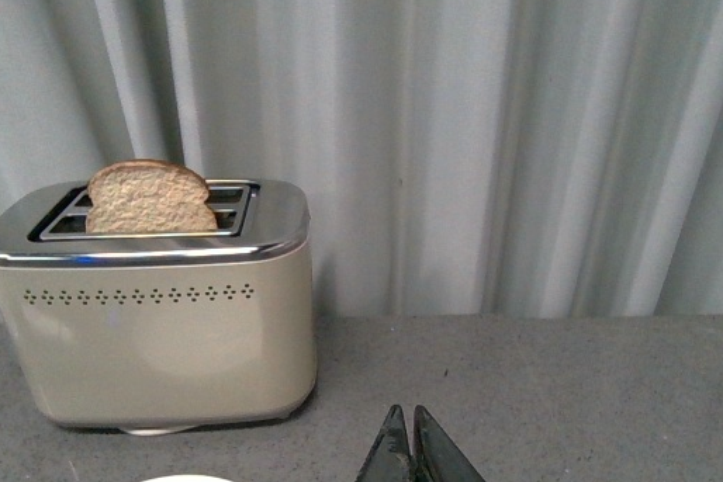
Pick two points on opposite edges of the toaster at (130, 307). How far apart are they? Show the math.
Actual size ≈ 23.8 cm
Edge pixels: (2, 310), (312, 304)
Size in the image = √((312 − 2)² + (310 − 304)²) = 310 px
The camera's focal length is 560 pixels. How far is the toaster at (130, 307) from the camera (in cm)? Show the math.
Distance from the camera = focal length × actual size ÷ size in the image = 560 × 23.8 ÷ 310 = 43.0 cm
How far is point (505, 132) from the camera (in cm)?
56.7
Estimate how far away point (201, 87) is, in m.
0.552
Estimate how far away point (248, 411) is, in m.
0.482
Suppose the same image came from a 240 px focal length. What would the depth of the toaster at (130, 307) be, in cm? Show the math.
Distance from the camera = focal length × actual size ÷ size in the image = 240 × 23.8 ÷ 310 = 18.4 cm
